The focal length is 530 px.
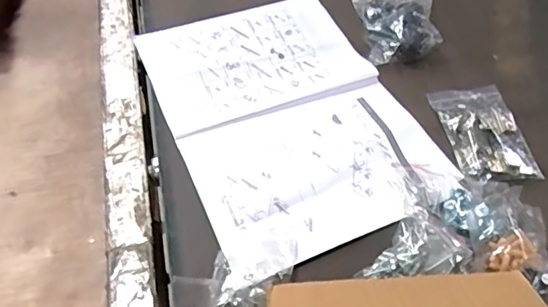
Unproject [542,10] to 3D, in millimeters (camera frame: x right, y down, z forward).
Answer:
(443, -236, 845)

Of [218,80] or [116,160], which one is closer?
[116,160]

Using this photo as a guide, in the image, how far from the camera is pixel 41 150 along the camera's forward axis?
1.796 metres

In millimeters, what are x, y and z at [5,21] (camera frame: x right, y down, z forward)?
(-1177, -579, 2342)

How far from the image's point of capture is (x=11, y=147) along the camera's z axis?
5.895 ft

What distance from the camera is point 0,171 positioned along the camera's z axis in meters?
1.731

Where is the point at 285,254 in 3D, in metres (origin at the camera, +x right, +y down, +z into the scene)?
(0.012, 0.106, 0.553)

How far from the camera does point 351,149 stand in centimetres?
64.2

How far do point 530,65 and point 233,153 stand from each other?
478 millimetres

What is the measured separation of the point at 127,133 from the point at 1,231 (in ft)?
3.715

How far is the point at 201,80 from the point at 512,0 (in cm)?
53.8

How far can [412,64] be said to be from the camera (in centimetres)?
74.9

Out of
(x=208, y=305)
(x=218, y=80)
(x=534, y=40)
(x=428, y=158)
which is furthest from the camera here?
(x=534, y=40)

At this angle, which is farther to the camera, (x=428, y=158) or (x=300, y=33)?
(x=300, y=33)

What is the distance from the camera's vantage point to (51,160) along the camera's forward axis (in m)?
1.779

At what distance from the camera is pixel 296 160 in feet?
2.071

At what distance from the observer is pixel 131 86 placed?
0.721 metres

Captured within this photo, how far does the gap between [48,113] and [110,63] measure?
126.0 cm

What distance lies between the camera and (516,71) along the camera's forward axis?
0.768 meters

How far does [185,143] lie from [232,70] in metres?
0.147

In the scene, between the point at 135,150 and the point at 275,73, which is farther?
the point at 275,73

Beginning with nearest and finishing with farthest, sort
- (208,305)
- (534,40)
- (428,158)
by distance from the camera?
(208,305)
(428,158)
(534,40)

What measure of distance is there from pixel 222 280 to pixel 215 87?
11.14 inches
